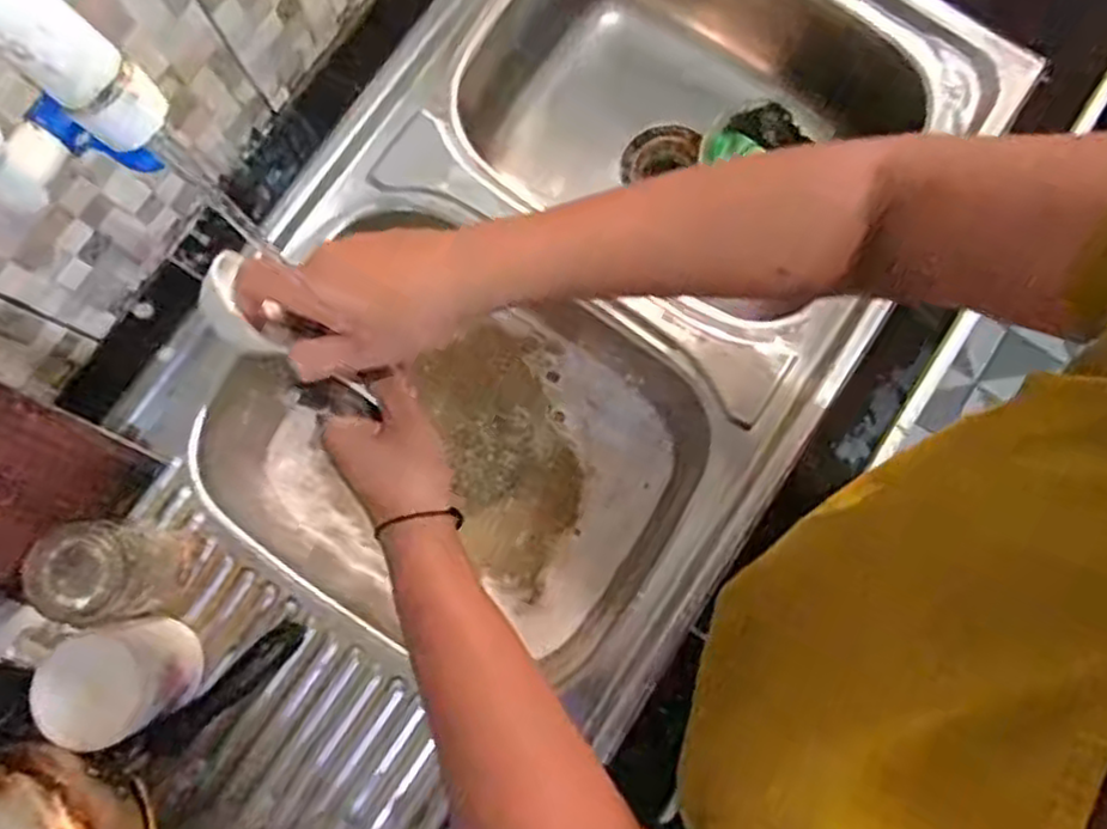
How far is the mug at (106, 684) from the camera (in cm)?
61.1
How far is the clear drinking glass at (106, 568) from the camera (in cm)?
61.0
